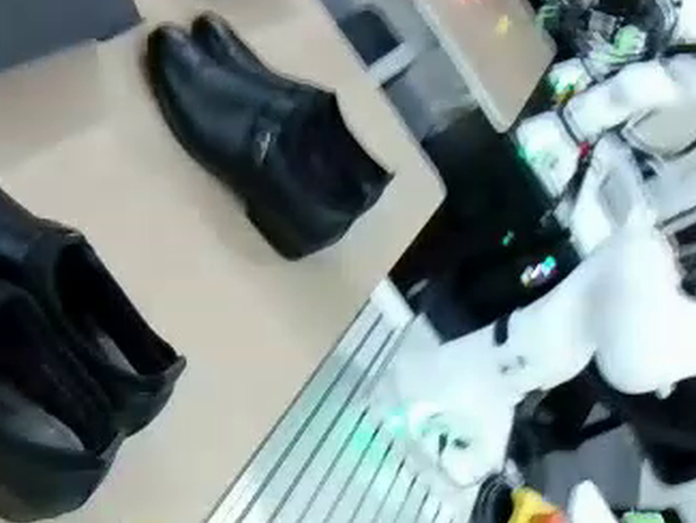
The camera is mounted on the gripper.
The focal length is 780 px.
Input: Give me the range from the camera to the surface at (140, 221).
Output: That's 25.1 inches.
Input: Taking 70 inches as the threshold, is the surface at (206, 166) beyond it from the camera? Answer yes or no.
Output: no
Input: Which lies at the greater depth: the surface at (268, 266) or the surface at (450, 380)?
Output: The surface at (450, 380) is the farther one.
Input: Give the depth of the surface at (95, 54) relative to the camera.
Output: Close to 26.8 inches.
Input: please estimate depth for the surface at (397, 138)
Output: It's roughly 43.2 inches from the lens.
Input: what depth is the surface at (557, 91) at
Output: I'd estimate 92.1 inches.
Input: I'm wondering how far the surface at (268, 266) is from the surface at (450, 380).
Output: I'd say 14.6 inches.
